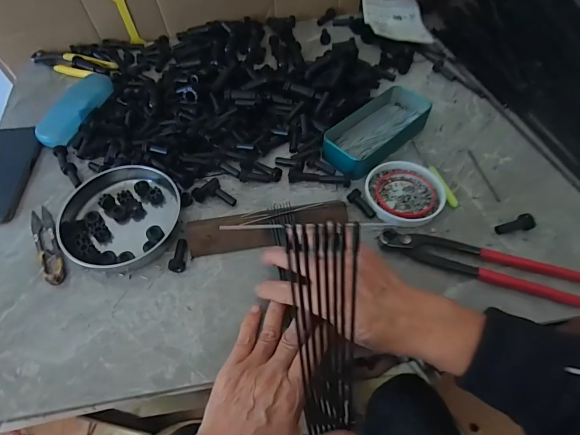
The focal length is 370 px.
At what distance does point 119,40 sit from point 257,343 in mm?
631

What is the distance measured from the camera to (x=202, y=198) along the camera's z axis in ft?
1.490

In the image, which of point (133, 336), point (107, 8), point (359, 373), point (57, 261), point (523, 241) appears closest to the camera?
point (133, 336)

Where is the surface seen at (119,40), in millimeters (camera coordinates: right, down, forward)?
(-325, -336, 667)

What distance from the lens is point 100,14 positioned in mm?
626

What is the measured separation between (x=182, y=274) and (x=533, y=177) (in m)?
0.447

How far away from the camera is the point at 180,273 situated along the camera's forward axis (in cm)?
39.6

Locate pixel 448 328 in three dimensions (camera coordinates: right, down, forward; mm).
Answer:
(119, 84, 291)

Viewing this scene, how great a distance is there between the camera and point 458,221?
44.7 cm

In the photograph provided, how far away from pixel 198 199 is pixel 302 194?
132 millimetres

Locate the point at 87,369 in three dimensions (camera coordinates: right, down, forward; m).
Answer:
(-0.196, 0.147, 0.335)

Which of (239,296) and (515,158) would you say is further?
(515,158)

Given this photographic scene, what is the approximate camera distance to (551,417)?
10.21 inches

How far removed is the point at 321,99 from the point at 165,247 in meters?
0.304

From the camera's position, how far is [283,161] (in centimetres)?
48.4

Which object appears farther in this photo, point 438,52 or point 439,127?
point 438,52

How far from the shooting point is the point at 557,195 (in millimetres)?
468

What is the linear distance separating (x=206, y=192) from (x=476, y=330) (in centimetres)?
31.6

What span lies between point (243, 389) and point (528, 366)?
0.687 feet

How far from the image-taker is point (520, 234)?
0.440m

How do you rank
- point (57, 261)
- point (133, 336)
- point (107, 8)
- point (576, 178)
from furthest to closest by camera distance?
point (107, 8)
point (576, 178)
point (57, 261)
point (133, 336)

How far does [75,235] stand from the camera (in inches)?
15.97

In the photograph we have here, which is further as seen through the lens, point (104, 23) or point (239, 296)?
point (104, 23)
